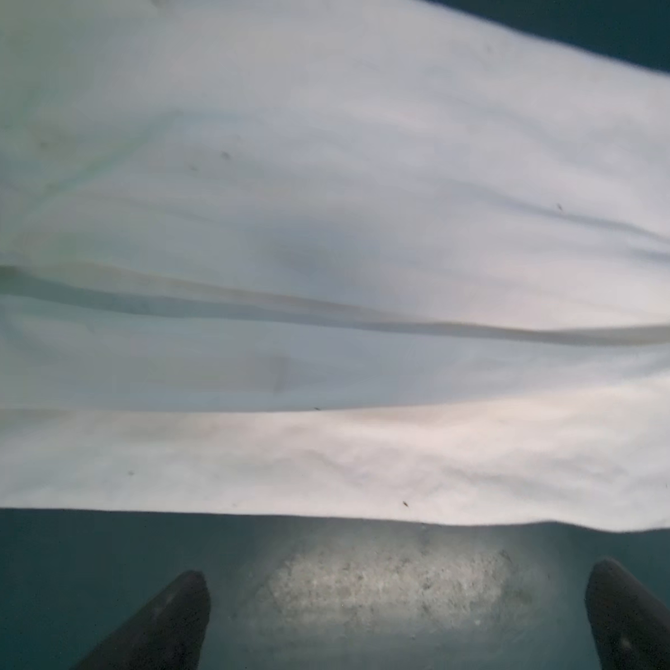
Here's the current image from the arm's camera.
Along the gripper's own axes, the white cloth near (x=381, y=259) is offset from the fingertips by 0.2cm to the left, 4.5cm up and 11.3cm forward.
